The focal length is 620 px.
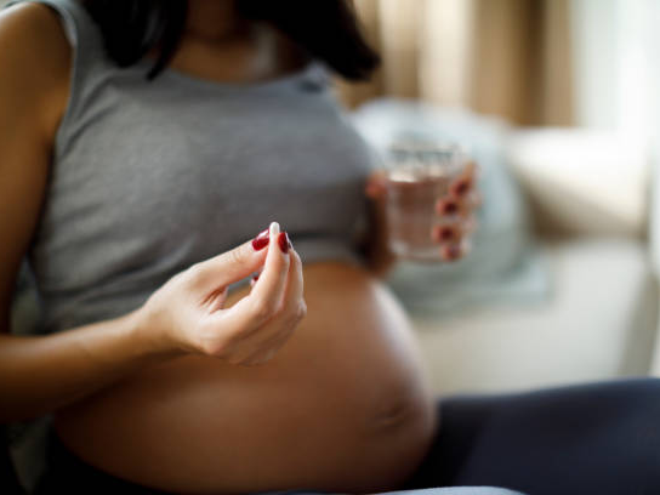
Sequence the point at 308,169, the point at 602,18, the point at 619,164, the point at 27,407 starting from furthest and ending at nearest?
the point at 602,18
the point at 619,164
the point at 308,169
the point at 27,407

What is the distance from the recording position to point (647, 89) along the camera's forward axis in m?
2.23

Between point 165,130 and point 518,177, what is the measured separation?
134 centimetres

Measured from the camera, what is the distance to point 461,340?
141cm

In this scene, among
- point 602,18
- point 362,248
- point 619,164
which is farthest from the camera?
point 602,18

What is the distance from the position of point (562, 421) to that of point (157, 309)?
49 centimetres

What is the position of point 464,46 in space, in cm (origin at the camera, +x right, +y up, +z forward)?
(54, 81, 250)

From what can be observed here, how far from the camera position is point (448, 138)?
1.72 meters

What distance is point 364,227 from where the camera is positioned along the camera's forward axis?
41.1 inches

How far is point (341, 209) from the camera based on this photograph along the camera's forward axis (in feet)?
2.74

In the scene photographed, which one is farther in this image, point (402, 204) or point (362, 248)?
point (362, 248)

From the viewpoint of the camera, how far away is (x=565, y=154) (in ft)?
5.83

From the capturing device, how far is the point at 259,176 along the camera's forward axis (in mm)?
726

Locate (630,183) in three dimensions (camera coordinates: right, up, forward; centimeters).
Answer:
(83, 18, 172)

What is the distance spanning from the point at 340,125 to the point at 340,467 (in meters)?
0.46

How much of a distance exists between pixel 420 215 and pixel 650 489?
397 millimetres

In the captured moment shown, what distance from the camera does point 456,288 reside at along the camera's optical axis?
5.17ft

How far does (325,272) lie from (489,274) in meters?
0.93

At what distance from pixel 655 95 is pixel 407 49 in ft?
3.05

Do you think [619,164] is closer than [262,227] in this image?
No

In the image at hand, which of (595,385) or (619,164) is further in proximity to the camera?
(619,164)

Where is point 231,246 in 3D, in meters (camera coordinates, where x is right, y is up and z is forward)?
(-0.12, 0.00, 0.72)

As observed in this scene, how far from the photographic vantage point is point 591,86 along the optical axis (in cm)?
251
